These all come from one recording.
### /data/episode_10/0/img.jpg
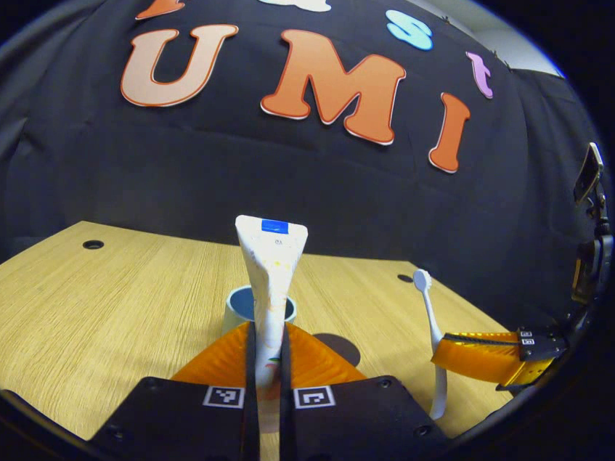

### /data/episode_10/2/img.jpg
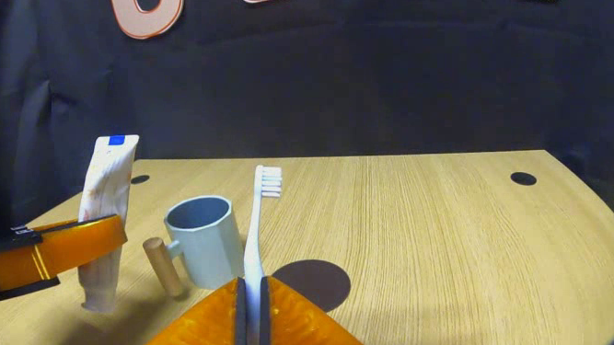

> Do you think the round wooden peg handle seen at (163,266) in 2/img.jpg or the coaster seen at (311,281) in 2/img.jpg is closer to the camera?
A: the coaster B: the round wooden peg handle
B
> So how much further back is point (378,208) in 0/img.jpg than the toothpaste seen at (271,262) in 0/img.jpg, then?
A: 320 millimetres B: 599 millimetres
B
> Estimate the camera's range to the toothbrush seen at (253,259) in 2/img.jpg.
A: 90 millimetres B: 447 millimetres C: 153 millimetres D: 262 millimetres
C
